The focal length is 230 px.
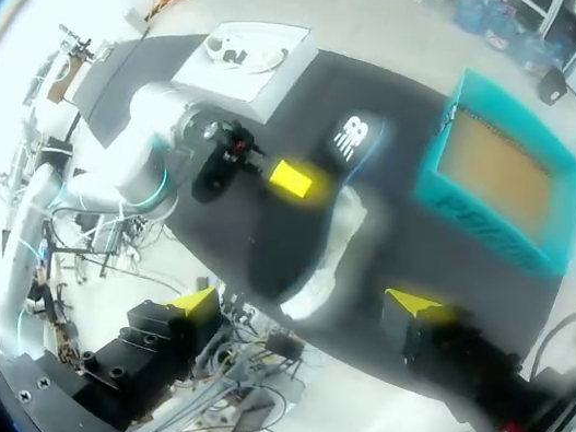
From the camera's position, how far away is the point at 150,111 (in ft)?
0.99

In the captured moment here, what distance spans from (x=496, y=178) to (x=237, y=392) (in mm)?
1409

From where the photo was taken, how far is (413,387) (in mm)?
384

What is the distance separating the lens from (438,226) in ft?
1.38

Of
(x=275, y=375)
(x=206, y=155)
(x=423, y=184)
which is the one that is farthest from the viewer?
(x=275, y=375)

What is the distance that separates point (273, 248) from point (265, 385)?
1.03m

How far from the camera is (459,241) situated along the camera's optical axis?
1.322 ft

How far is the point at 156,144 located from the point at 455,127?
631 mm

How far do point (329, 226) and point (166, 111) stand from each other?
0.29 m

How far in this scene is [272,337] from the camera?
44.18 inches

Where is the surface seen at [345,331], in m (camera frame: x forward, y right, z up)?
(0.454, 0.124, -0.258)

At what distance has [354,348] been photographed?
1.452 feet

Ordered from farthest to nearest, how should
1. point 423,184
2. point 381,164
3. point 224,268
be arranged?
point 224,268
point 381,164
point 423,184

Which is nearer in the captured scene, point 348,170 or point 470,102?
point 348,170

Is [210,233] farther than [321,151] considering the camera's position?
Yes

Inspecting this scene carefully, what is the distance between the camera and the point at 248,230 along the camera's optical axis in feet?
1.79

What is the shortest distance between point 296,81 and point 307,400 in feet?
5.34

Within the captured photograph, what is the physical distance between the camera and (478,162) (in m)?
0.40

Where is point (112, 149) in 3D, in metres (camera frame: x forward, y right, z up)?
(0.291, -0.297, 0.107)

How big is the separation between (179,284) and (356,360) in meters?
1.43

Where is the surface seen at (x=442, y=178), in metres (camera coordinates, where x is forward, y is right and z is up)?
(0.300, 0.240, 0.057)

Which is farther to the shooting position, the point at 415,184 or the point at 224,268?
the point at 224,268

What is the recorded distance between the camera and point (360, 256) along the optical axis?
467mm
